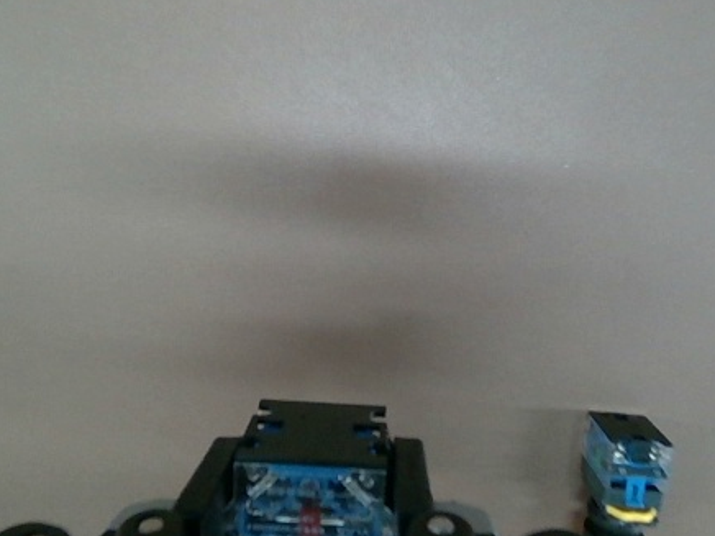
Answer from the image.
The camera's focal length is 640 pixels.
I want to know how far the button at (310, 507) is from the surface at (674, 123). Answer in mm. Just the number.

256

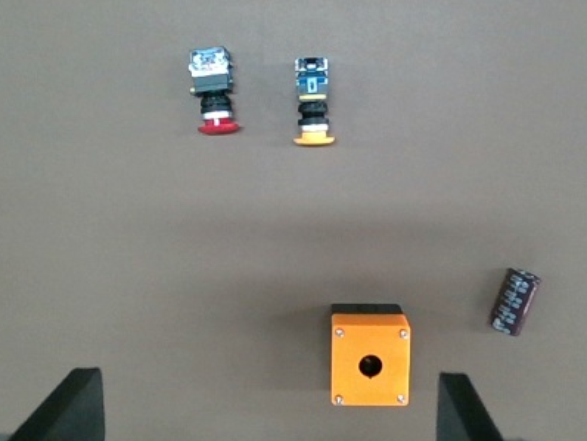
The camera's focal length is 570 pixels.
I want to know how far the orange cube at (369, 357) is from the surface at (490, 160). Answer in mm. Just the number.

225

